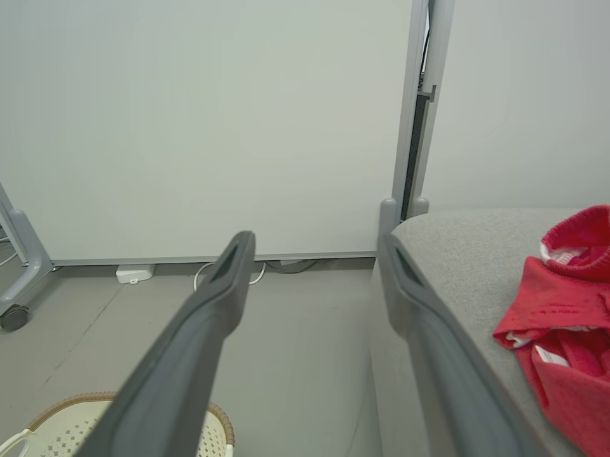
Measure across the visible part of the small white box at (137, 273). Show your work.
Actual span ≈ 9.7 cm
Opposite edges: (116, 275), (152, 273)
Span in pixels = √((152 − 116)² + (275 − 273)²) = 36 px
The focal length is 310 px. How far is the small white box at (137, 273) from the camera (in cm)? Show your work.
Depth = focal length × actual span / span in pixels = 310 × 9.7 / 36 = 83.5 cm
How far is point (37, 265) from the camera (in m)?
0.820
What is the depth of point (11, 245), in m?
1.046
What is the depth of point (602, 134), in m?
0.685
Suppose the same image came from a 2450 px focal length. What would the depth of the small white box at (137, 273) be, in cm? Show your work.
Depth = focal length × actual span / span in pixels = 2450 × 9.7 / 36 = 660.1 cm
